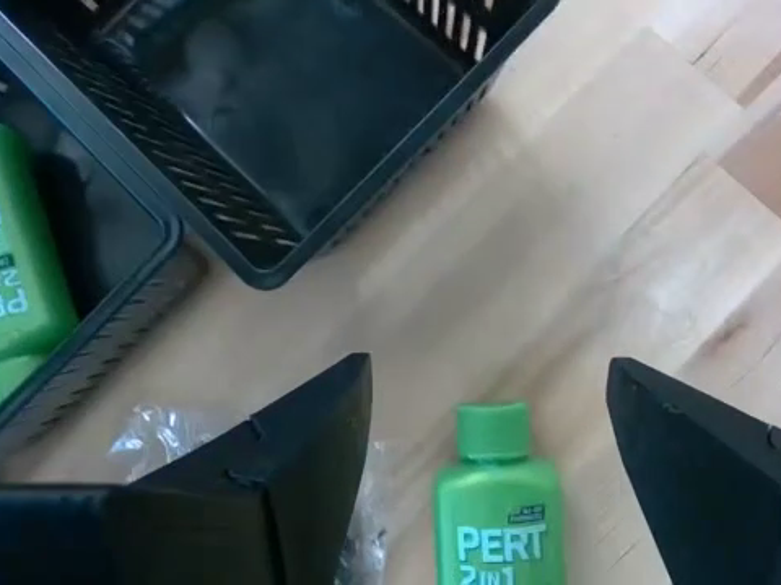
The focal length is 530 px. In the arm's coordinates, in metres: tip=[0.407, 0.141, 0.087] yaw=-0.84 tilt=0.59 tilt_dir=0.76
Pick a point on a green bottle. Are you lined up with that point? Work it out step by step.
Green bottle: pixel (497, 493)
Where the gripper would land: (479, 400)
Gap right in the image ≈ 0.005 m
Gap up in the image ≈ -0.026 m
Image right, in the arm's axes = (cos(yaw), sin(yaw)) = (cos(-0.84), sin(-0.84)) = (0.667, -0.745)
Image up, in the arm's axes = (-sin(yaw), cos(yaw)) = (0.745, 0.667)
Move = gap right * image right + gap up * image up = 0.005 * (0.667, -0.745) + (-0.026) * (0.745, 0.667) = (-0.016, -0.021) m
New position = tip + move = (0.407, 0.141) + (-0.016, -0.021) = (0.391, 0.120) m
Length of the move = sqrt((-0.016)^2 + (-0.021)^2) = 0.026 m
Lined up (within 0.02 m)? 0.026 >= 0.02, so no
